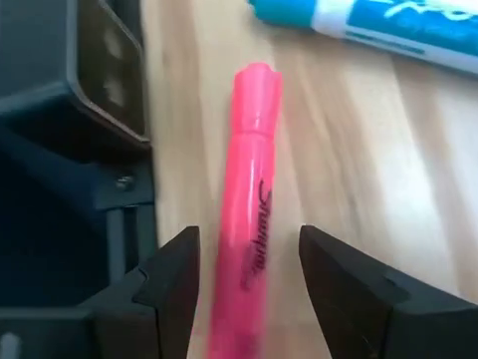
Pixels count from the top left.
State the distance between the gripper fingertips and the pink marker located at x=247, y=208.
About 0.4 in straight-line.
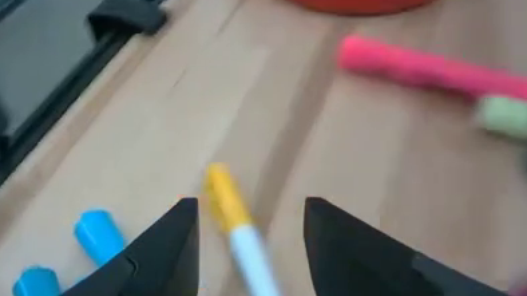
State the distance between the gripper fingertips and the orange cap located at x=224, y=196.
About 3.6 in straight-line.
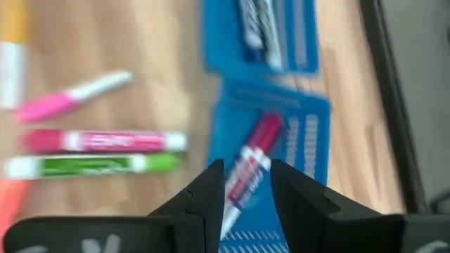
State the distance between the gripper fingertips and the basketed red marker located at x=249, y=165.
About 4.9 in straight-line.
